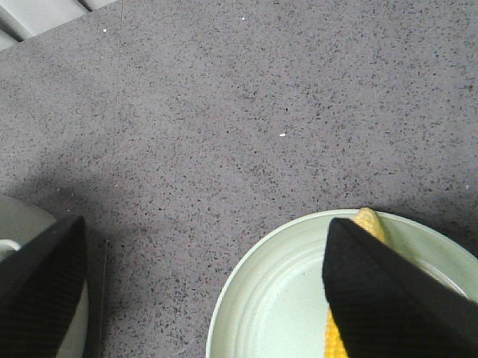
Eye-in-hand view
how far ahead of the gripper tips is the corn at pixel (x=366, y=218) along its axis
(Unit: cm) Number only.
13.4
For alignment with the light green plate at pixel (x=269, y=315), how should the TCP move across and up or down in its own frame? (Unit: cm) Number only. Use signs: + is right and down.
+4.4, +15.4
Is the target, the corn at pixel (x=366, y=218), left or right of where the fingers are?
right
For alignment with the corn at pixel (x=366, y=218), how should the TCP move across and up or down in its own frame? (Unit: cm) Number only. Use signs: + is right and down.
+10.3, +7.2
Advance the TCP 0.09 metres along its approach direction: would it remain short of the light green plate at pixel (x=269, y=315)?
Yep.
